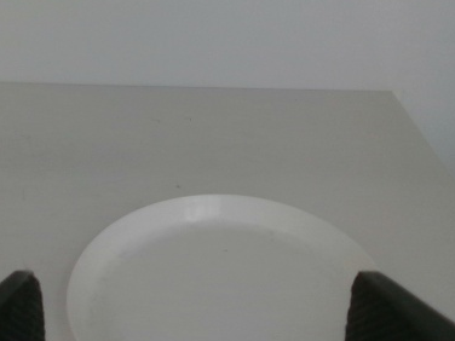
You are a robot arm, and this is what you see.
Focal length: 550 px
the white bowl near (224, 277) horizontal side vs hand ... right
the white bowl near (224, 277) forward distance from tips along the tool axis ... 20.3 cm
